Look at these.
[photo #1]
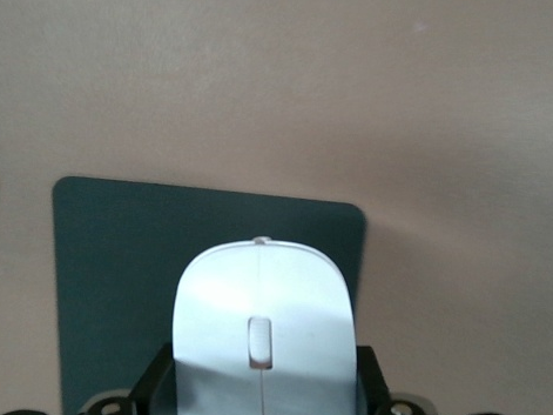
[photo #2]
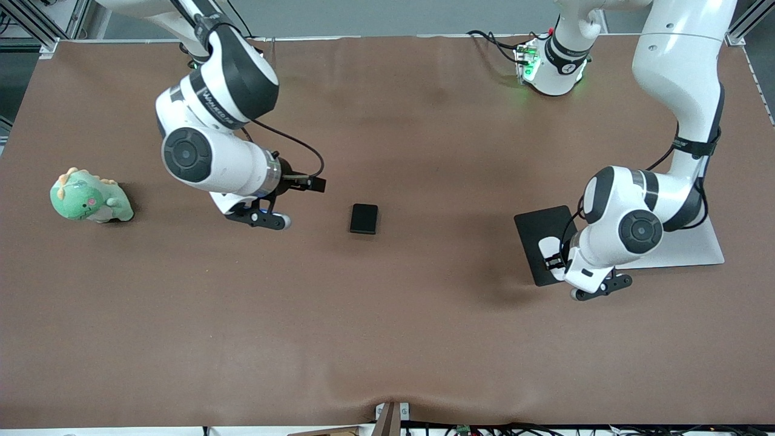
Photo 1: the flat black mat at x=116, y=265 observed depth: 245 millimeters.
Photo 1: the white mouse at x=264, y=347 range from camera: 135 millimeters.
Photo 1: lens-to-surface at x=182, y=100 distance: 223 millimeters.
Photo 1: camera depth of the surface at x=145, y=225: 239 millimeters.
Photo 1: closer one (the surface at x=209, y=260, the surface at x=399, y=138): The surface at x=209, y=260.
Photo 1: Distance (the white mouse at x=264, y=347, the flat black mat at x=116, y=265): 137 millimeters.
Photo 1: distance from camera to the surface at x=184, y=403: 141 millimeters.
